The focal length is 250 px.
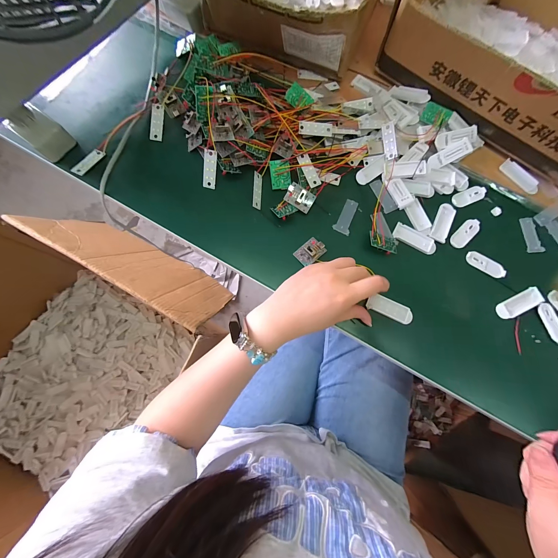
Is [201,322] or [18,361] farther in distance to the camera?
[18,361]

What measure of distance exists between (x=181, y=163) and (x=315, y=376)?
1.363 ft

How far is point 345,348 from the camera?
436 mm

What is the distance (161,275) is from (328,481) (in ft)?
1.828

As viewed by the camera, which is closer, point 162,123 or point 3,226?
point 162,123

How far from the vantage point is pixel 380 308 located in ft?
0.992

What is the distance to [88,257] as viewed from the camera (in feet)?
1.790

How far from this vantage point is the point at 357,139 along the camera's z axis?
347 mm

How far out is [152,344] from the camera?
0.846m

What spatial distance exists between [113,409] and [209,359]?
28.15 inches

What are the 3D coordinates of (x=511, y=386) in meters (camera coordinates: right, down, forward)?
(0.284, 0.132, 0.306)

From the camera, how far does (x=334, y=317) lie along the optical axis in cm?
25.9

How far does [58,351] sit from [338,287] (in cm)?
89.9

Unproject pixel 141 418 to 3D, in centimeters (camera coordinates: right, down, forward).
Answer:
(-16.5, 16.7, 29.9)

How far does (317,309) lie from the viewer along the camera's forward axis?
0.256 metres

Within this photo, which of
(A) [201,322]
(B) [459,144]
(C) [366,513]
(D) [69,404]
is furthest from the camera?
(D) [69,404]

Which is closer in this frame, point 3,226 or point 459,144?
point 459,144

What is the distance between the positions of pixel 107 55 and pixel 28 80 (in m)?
0.136

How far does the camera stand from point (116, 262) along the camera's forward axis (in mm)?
590

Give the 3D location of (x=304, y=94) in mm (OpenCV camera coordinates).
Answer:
(35, -247, 336)

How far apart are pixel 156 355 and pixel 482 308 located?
87.8 cm

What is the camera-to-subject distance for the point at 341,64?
1.131ft

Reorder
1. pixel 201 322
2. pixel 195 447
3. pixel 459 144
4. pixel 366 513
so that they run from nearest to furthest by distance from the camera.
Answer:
pixel 366 513 → pixel 195 447 → pixel 459 144 → pixel 201 322
